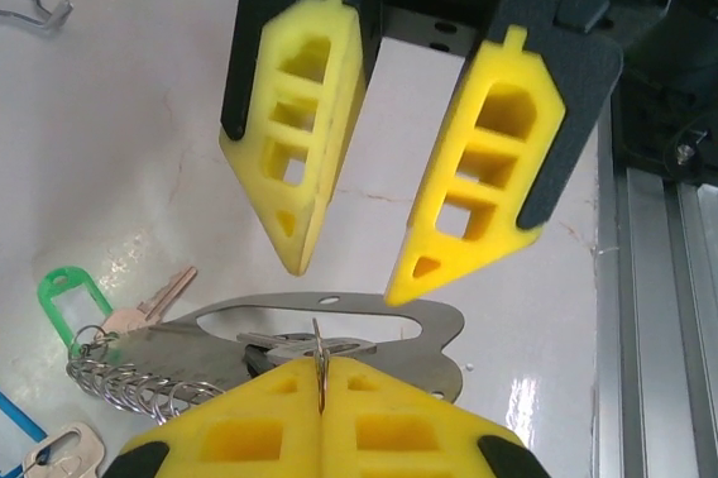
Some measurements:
From the viewpoint of someone looking back toward the camera, is the green tag @ (75, 304) on their left or right?
right
Is it false that the silver key @ (68, 477) sits right of the photo's centre?
yes
Which half, top or bottom, does the silver key @ (68, 477) occupy after the frame is given a three-quarter turn clockwise?
bottom
